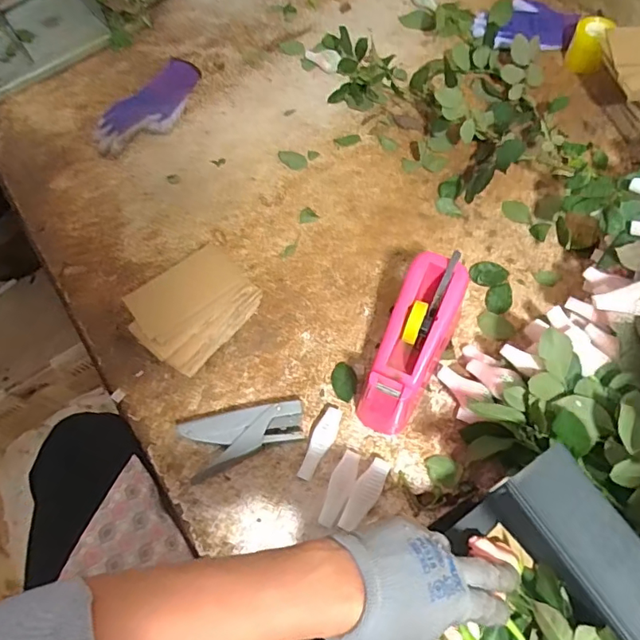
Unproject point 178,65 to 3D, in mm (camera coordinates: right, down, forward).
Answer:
(-247, -445, 877)

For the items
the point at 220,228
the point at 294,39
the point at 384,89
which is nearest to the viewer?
the point at 220,228

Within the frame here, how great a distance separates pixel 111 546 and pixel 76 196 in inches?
20.40

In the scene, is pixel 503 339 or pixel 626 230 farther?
pixel 503 339

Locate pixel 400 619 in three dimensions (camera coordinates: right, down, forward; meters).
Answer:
(0.054, 0.201, 0.337)

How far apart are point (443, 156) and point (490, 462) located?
0.459 metres

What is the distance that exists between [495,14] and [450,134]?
0.276 meters

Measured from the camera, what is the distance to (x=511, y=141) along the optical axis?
68.5 cm

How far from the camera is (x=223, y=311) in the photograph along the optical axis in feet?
2.127

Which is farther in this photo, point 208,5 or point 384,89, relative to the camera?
point 208,5

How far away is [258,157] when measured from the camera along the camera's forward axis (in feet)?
2.637

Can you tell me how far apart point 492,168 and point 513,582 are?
0.511 metres

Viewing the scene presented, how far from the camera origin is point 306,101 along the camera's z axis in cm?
85.4

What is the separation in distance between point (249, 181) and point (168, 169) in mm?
153

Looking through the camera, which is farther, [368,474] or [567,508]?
[368,474]

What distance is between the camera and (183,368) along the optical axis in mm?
639

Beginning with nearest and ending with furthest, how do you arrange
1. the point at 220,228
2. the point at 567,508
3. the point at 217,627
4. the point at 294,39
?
the point at 217,627 < the point at 567,508 < the point at 220,228 < the point at 294,39

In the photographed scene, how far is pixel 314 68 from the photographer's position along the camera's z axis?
0.882m

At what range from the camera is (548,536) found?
40.9 cm

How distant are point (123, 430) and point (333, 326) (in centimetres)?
30.5

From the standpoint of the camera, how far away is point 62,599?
29.9 cm

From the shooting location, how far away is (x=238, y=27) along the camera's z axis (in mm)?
950

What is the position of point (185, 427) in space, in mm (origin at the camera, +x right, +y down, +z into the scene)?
(-159, 128, 594)
